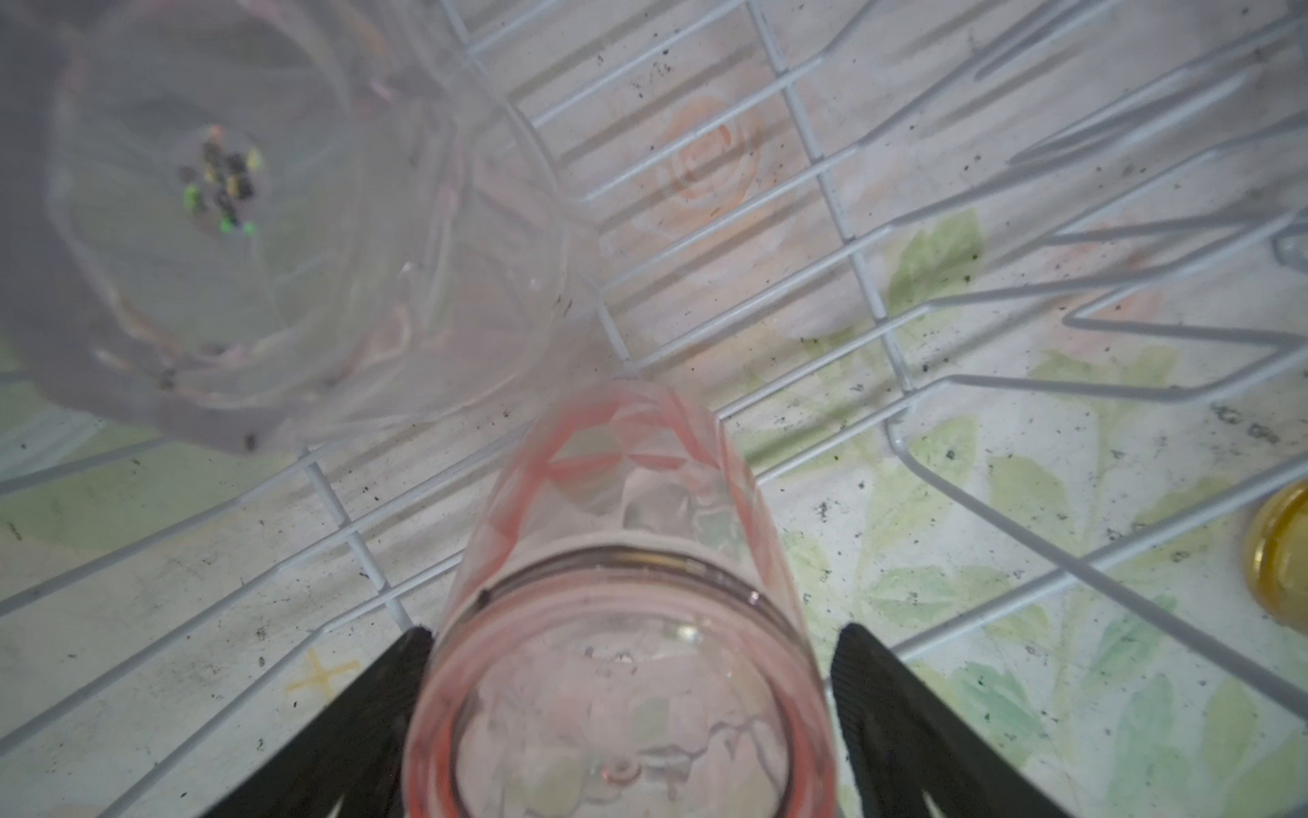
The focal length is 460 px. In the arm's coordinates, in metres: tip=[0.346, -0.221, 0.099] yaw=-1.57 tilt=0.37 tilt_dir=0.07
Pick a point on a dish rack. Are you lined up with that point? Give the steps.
Dish rack: at (874, 291)
Where the gripper would land: (639, 511)
Gap right in the picture ≈ 0.087 m
Gap up in the picture ≈ 0.079 m
Picture right, in the arm's axes = (cos(yaw), sin(yaw)) = (cos(-1.57), sin(-1.57)) = (0.001, -1.000)
Picture up, in the arm's axes = (-sin(yaw), cos(yaw)) = (1.000, 0.001)
Move = gap right × picture right + gap up × picture up = 0.087 × (0.001, -1.000) + 0.079 × (1.000, 0.001) = (0.079, -0.087) m
New position = tip + move = (0.346, -0.221) + (0.079, -0.087) = (0.425, -0.308) m
Distance to move = √(0.079² + (-0.087)²) = 0.118 m
Lined up (within 0.02 m)? 0.118 ≥ 0.02, so no
